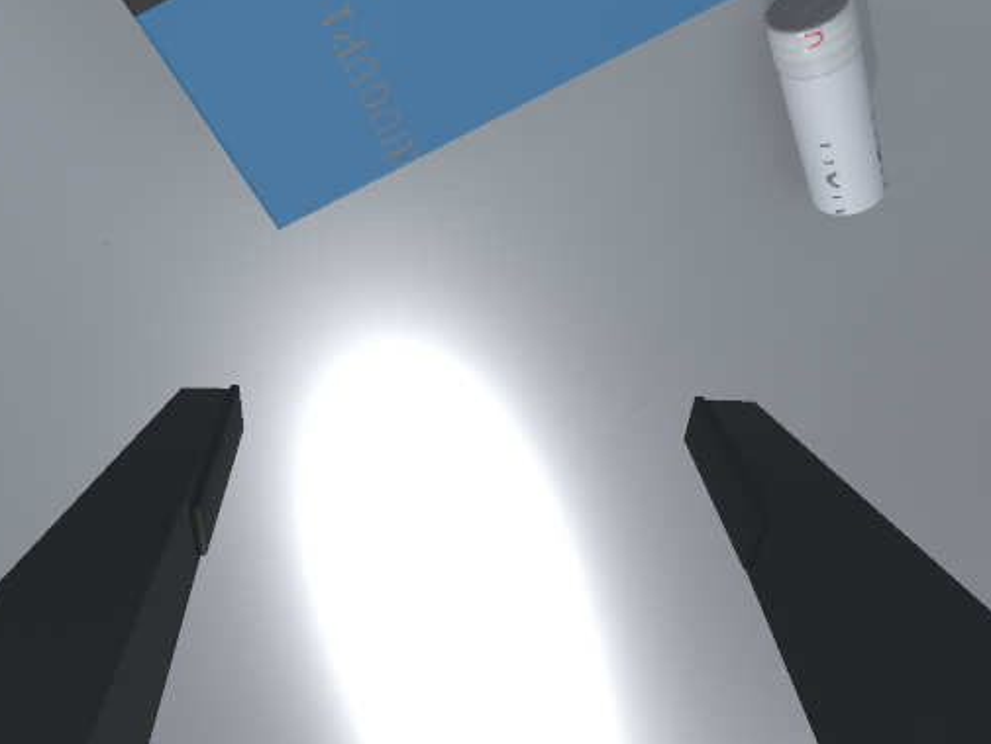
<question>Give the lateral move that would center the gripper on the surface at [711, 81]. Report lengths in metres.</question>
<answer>0.066 meters right</answer>
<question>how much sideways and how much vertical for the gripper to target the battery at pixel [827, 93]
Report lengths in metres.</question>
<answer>0.090 meters right, 0.028 meters up</answer>
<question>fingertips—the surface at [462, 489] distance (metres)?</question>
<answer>About 0.160 meters</answer>
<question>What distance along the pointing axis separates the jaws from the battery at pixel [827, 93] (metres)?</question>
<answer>About 0.085 meters</answer>
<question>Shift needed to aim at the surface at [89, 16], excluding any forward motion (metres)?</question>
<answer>0.070 meters left, 0.050 meters up</answer>
